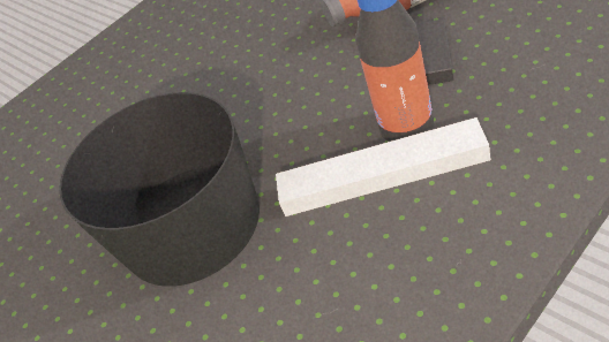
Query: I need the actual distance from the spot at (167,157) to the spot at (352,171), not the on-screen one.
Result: 6.7 in
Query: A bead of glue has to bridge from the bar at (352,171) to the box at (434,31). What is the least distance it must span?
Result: 2.8 in
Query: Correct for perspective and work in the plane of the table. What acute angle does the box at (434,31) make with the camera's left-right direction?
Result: 87°
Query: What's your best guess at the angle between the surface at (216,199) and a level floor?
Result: 85°
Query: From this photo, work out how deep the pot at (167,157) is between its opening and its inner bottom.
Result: 3.2 in
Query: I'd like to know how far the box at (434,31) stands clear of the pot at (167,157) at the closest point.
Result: 6.8 in
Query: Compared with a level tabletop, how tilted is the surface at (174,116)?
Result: 84°
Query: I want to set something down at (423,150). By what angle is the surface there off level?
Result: 0°
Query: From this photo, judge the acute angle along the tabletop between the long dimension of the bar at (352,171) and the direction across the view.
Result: 7°
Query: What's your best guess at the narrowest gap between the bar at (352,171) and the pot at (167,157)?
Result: 0.7 in
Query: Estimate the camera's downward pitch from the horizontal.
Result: 45°
